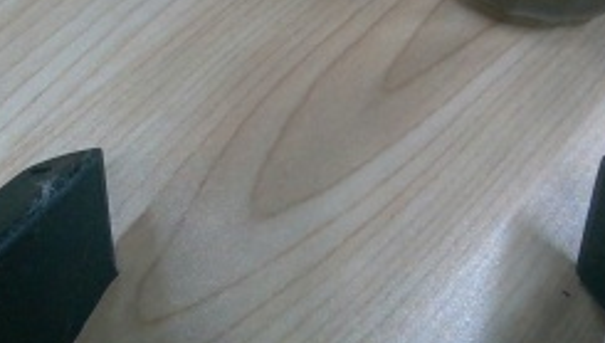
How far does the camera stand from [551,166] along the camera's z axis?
109 mm

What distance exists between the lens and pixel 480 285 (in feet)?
0.323

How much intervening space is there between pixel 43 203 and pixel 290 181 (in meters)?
0.048

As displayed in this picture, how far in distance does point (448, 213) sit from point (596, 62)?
52 mm

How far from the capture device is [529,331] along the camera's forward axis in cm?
9.5

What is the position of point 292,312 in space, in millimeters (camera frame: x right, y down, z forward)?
(-2, 25, 96)

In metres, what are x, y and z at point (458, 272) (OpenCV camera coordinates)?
(0.029, 0.019, 0.099)

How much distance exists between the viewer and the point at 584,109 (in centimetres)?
11.5

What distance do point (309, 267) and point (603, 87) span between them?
76 mm

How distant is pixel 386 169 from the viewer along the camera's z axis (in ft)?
0.354

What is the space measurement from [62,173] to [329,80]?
60 mm

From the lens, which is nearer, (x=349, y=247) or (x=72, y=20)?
(x=349, y=247)

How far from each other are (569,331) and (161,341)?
2.82 inches

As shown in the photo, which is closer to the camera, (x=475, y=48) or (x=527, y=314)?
(x=527, y=314)

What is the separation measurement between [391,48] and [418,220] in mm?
41

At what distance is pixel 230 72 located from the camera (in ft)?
0.383

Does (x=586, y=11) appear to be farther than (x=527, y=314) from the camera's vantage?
Yes

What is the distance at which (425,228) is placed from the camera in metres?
0.103

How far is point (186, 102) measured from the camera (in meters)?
0.114

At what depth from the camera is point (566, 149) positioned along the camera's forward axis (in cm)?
11.1

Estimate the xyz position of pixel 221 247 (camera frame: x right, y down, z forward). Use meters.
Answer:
(-0.015, 0.014, 0.100)
